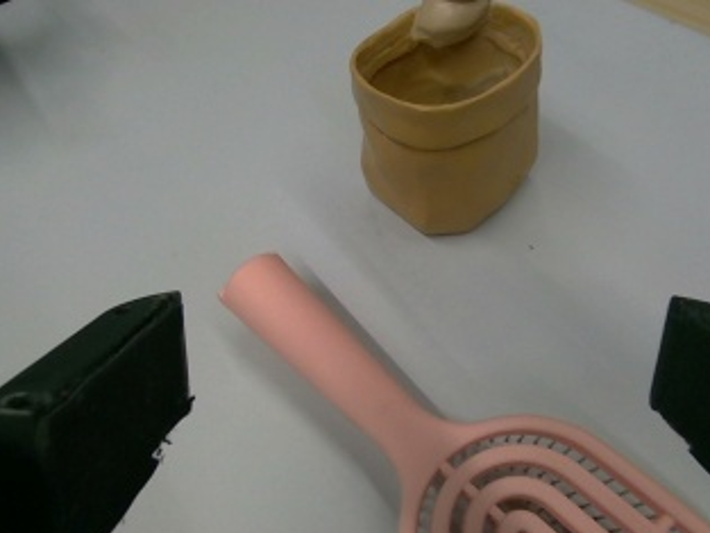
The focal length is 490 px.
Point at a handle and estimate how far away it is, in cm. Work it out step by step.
Pixel: (268, 295)
Edge pixels: (239, 268), (432, 460)
Apparent size = √((432 − 239)² + (460 − 268)²) = 272 px
True size ≈ 10.2 cm
Depth = focal length × true size / apparent size = 490 × 10.2 / 272 = 18.4 cm
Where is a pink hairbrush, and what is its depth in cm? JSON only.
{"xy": [511, 481], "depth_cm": 14.8}
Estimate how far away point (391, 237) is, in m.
0.240
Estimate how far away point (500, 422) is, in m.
0.158
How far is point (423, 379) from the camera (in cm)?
20.1
